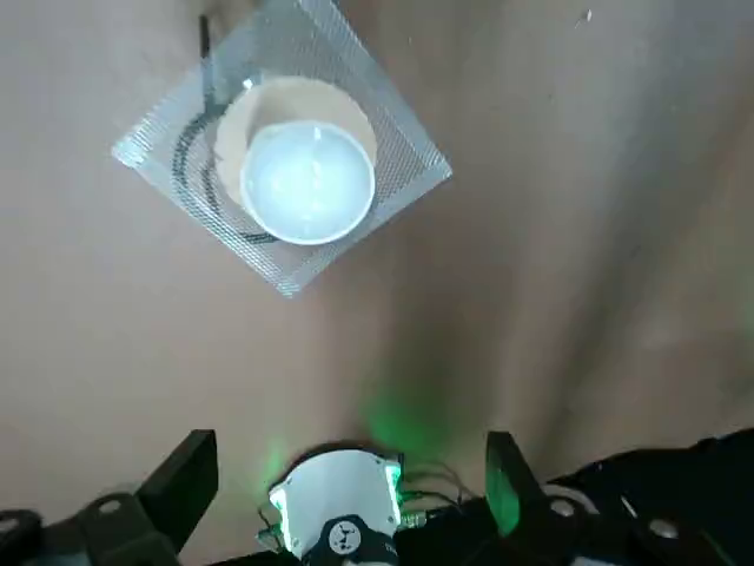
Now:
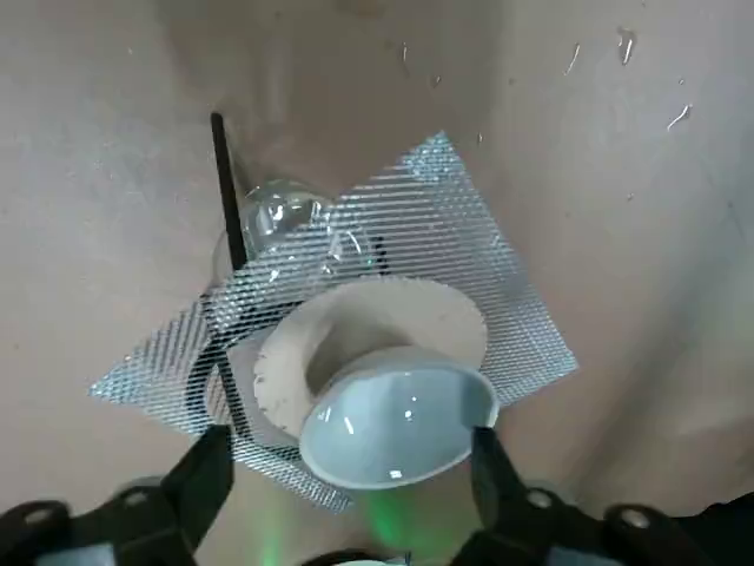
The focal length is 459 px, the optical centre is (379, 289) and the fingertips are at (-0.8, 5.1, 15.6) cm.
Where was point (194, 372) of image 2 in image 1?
[176, 149]
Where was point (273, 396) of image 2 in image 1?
[230, 174]
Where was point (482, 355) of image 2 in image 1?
[373, 152]
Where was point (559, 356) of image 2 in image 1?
[433, 160]
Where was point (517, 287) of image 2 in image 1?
[379, 81]
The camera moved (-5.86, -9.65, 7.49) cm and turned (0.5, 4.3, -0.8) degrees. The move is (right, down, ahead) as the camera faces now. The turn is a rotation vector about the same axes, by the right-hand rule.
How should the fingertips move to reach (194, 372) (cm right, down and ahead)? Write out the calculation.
In image 1: (176, 149)
Lens distortion: small
With the camera's turn undone = (176, 149) rotated by (-0.5, -4.3, 0.8) degrees = (136, 145)
Disparity in y = 145 - 372 = -227 px
Pixels from centre = 145 - 289 = -144 px
Depth = (focal length * move down - pixels from centre * move ahead) / disparity = (459 * (-9.65) - (-144) * 7.49) / (-227) = (-4429.35 - (-1078.56)) / (-227) = -3350.79 / (-227) = 14.8 cm
Right of the camera = (x - centre x) * depth / focal length = (194 - 379) * 14.8 / 459 = -6.0 cm
Down from the camera = (y - centre y) * depth / focal length = (372 - 289) * 14.8 / 459 = 2.7 cm
From the fingertips = (right, down, depth) - fingertips = (-6.0, 2.7, 14.8) - (-0.8, 5.1, 15.6) = (-5.2, -2.4, -0.8) cm
Between the fingers? no
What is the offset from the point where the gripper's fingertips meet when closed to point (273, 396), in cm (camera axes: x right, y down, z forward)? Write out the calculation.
In image 1: (230, 174)
Lens distortion: small
With the camera's turn undone = (230, 174) rotated by (-0.5, -4.3, 0.8) degrees = (193, 173)
Disparity in y = 173 - 396 = -223 px
Pixels from centre = 173 - 289 = -116 px
Depth = (focal length * move down - pixels from centre * move ahead) / disparity = (459 * (-9.65) - (-116) * 7.49) / (-223) = (-4429.35 - (-868.84)) / (-223) = -3560.51 / (-223) = 16.0 cm
Right of the camera = (x - centre x) * depth / focal length = (273 - 379) * 16.0 / 459 = -3.7 cm
Down from the camera = (y - centre y) * depth / focal length = (396 - 289) * 16.0 / 459 = 3.7 cm
From the fingertips = (right, down, depth) - fingertips = (-3.7, 3.7, 16.0) - (-0.8, 5.1, 15.6) = (-2.9, -1.4, 0.4) cm
Between the fingers? maybe
